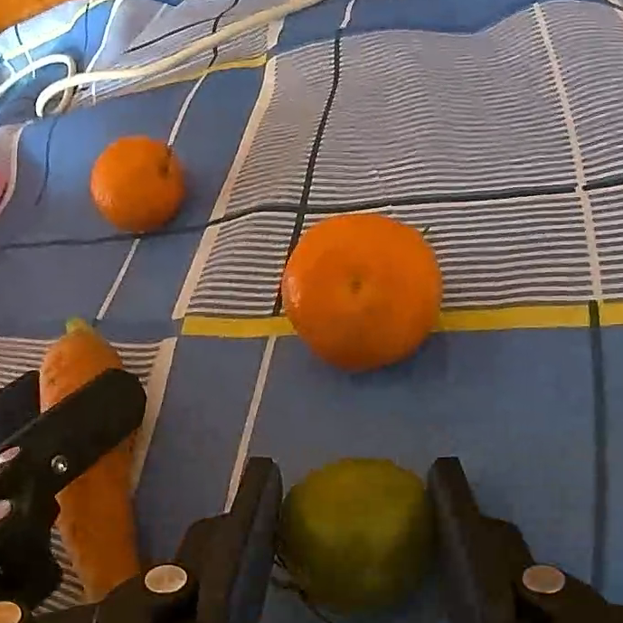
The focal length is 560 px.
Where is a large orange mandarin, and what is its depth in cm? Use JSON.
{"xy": [362, 278], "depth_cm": 12.7}
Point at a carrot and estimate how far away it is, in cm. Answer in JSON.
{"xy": [95, 504], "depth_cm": 13.4}
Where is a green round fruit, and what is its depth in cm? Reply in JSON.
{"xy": [356, 528], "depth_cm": 9.8}
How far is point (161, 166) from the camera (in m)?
0.198
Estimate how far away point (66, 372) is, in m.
0.150
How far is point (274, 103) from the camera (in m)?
0.231
